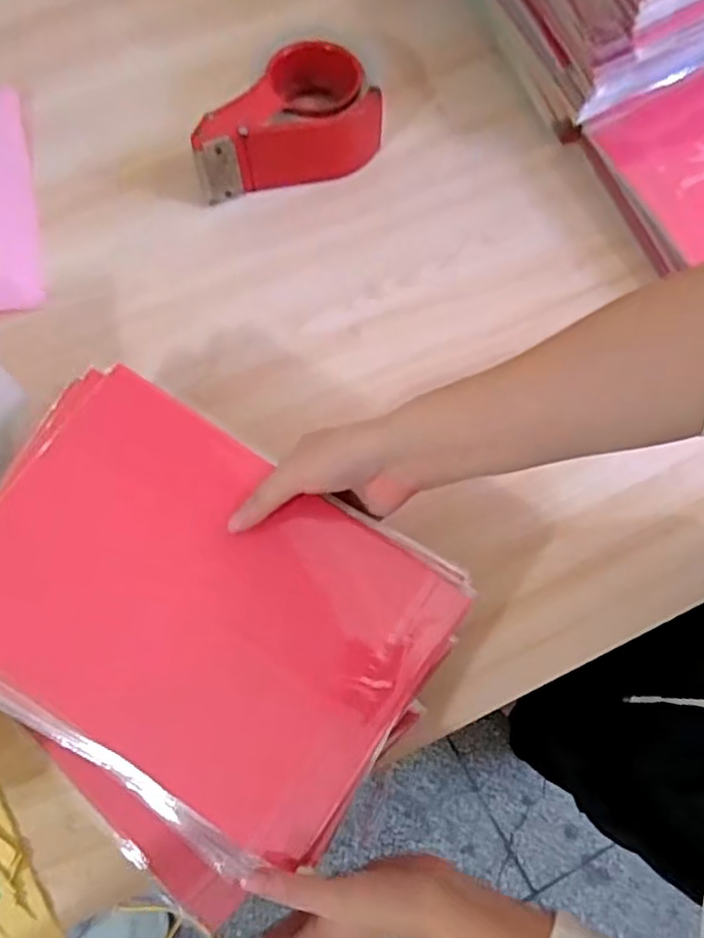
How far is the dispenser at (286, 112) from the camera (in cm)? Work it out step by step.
Opposite edges: (191, 137), (383, 100)
True size ≈ 16.5 cm
Size in the image = sqrt((383 - 191)^2 + (137 - 100)^2) = 196 px
Focal length ≈ 680 px
Depth = focal length * true size / size in the image = 680 * 16.5 / 196 = 57.2 cm
